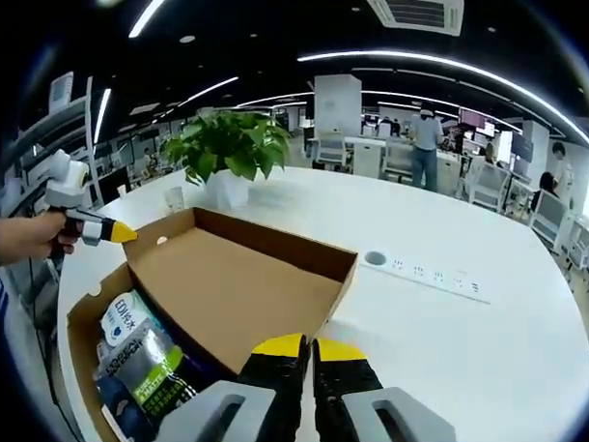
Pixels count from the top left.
**I want to know how far the lid seen at (229, 292) is from the white power strip seen at (428, 273).
A) 72.1 cm B) 33.1 cm**
B

**The spot at pixel (219, 324) — depth?
A) 7.8 cm B) 30.9 cm C) 3.9 cm D) 15.5 cm**
D

**Estimate the true distance between the spot at pixel (398, 105) and the spot at pixel (219, 324).
A) 241.3 cm B) 144.0 cm C) 404.4 cm D) 677.8 cm**
D

**I'd like the distance from the camera to the lid seen at (229, 292).
A) 19.4 cm B) 4.4 cm C) 7.2 cm D) 11.8 cm**
A

**What is the depth value of the white power strip seen at (428, 273)?
A) 30.6 cm B) 17.5 cm**
A

